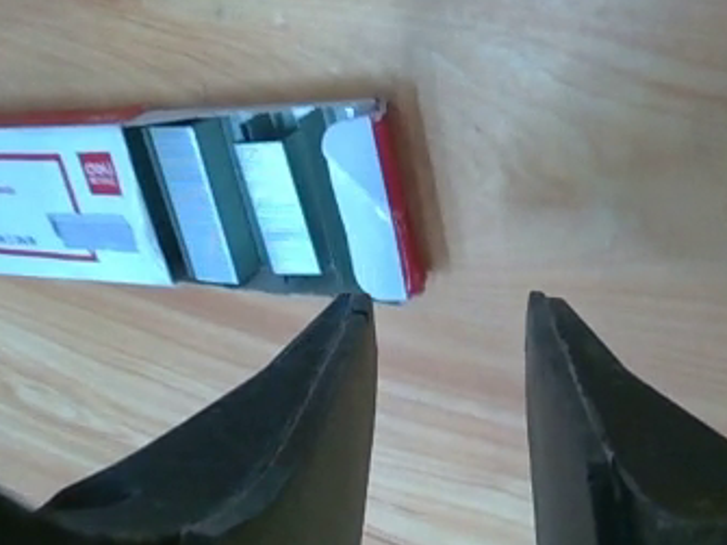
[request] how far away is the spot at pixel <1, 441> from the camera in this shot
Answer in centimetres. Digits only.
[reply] 31.2
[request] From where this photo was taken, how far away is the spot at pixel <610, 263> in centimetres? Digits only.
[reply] 16.3
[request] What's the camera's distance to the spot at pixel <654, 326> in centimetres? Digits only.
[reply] 16.5
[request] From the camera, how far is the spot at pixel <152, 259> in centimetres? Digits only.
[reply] 20.9
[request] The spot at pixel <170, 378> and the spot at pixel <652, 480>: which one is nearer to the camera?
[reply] spot at pixel <652, 480>
